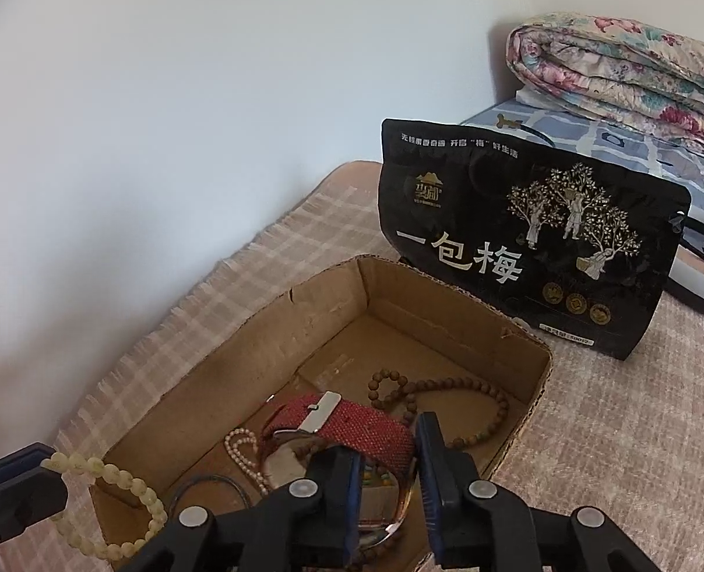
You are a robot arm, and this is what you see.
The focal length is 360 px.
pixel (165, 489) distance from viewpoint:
20.7 cm.
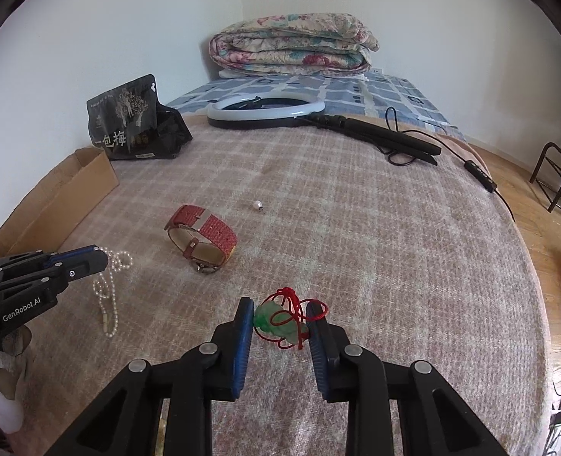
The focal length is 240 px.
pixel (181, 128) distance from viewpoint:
35.3 cm.
